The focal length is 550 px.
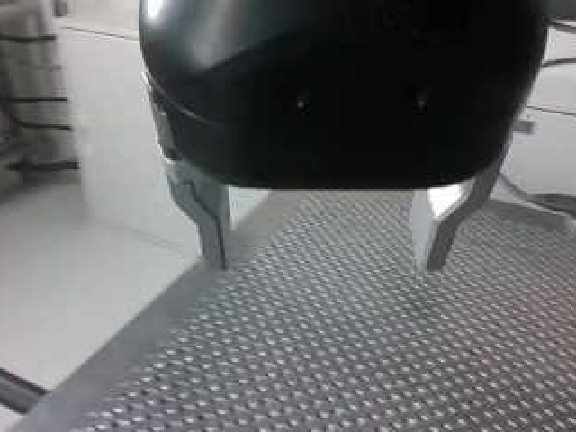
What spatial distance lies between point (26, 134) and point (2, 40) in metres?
0.368

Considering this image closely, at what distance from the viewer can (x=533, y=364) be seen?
0.550 metres

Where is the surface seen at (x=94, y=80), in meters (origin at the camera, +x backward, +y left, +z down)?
(-1.702, 0.598, -0.419)

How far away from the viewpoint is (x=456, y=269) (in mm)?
691

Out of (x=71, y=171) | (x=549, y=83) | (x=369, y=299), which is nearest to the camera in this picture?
(x=369, y=299)

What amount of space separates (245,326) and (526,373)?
0.930 feet

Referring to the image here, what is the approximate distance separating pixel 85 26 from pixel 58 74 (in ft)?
1.700

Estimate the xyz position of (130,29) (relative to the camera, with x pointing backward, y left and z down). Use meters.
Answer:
(-1.605, 0.457, -0.540)

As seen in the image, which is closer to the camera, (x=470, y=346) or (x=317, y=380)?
(x=317, y=380)

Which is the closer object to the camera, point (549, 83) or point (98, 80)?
point (549, 83)

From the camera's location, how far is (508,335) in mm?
585

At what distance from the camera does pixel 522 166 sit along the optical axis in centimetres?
122.1

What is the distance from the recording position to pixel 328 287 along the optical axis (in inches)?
25.22

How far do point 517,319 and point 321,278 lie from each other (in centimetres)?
22.4

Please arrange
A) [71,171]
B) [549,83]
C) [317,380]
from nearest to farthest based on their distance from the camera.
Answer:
1. [317,380]
2. [549,83]
3. [71,171]

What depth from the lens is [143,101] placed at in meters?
1.666

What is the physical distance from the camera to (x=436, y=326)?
592mm

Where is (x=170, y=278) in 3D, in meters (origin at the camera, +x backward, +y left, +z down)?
(-1.792, 0.389, 0.205)

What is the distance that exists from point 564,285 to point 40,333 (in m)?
1.382

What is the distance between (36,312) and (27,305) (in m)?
0.049

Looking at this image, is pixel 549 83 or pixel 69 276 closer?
pixel 549 83

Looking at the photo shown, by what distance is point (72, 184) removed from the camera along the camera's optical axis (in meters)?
2.318

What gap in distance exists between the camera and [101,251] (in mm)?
1903
